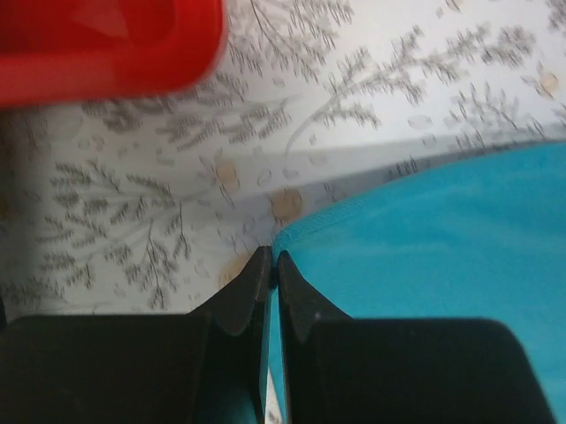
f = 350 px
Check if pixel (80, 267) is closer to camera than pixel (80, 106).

no

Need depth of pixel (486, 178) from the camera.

about 6.7 in

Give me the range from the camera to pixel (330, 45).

about 6.6 in

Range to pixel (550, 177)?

about 6.6 in

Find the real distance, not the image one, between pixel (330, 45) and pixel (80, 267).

about 7.6 in

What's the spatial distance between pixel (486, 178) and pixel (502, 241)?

about 1.2 in

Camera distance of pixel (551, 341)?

about 6.6 in

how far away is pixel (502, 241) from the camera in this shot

about 6.5 in

